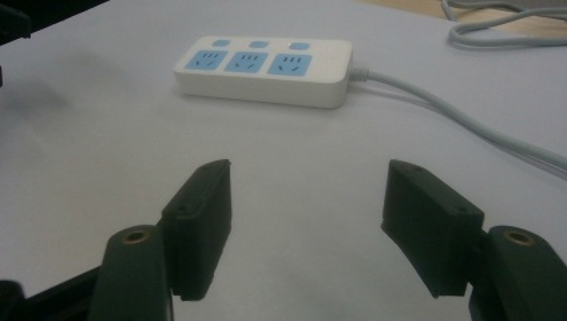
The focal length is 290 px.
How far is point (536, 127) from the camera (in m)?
0.222
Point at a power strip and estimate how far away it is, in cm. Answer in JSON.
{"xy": [280, 70], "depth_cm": 25.7}
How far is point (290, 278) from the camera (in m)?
0.170
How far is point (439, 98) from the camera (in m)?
0.244
